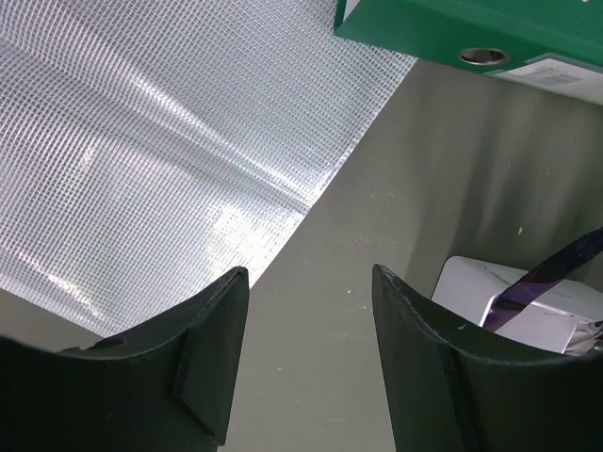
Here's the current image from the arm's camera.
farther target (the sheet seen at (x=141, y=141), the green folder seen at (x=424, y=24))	sheet
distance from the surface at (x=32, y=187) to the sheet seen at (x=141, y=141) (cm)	8.1
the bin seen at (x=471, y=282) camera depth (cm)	27.3
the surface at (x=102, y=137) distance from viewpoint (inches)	9.5
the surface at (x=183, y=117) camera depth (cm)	24.7
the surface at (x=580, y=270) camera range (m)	0.334
